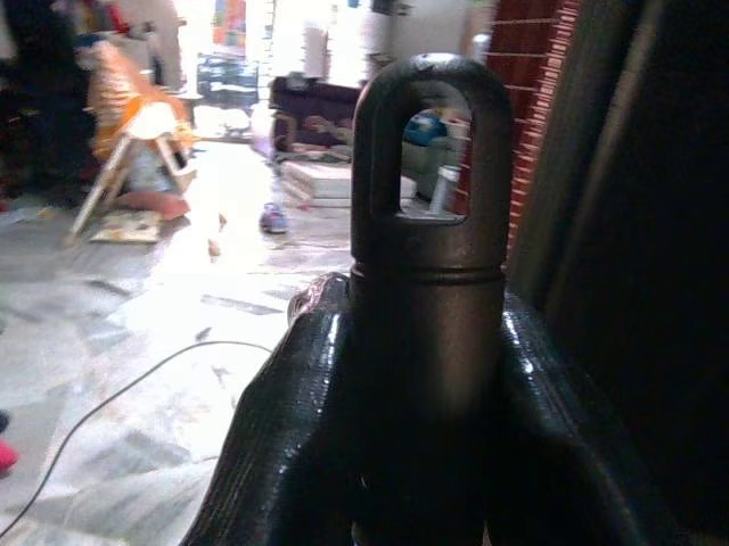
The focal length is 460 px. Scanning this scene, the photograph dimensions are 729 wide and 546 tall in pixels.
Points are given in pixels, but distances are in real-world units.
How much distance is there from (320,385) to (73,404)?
1.360 m

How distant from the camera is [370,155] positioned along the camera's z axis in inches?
2.65

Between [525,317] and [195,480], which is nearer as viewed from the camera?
[525,317]

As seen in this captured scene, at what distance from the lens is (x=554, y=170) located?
0.780 meters

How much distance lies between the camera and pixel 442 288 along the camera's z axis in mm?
62

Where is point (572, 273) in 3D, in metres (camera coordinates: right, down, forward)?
(0.395, 0.013, 0.866)

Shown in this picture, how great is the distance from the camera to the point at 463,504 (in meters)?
0.069

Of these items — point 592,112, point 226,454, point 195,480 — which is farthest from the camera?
point 195,480

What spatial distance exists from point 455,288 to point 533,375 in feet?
0.055

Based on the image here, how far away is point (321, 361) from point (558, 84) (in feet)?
2.640

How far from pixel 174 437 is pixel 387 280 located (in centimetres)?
122.0

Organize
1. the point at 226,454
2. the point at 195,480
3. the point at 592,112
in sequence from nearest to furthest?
the point at 226,454 → the point at 592,112 → the point at 195,480

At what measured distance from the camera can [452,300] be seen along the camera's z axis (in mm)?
62

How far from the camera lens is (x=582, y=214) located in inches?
32.29

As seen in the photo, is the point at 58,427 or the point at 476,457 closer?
the point at 476,457

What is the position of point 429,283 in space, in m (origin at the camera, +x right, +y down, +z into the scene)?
(0.009, 0.002, 0.062)

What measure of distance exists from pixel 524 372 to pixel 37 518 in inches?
45.34

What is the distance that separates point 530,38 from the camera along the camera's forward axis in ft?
2.479

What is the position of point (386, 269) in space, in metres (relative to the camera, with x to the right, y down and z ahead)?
(0.003, 0.000, 0.064)

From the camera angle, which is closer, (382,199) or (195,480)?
(382,199)

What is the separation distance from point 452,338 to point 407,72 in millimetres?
37

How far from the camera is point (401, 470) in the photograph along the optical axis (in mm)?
68

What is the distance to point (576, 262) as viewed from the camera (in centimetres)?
85.7
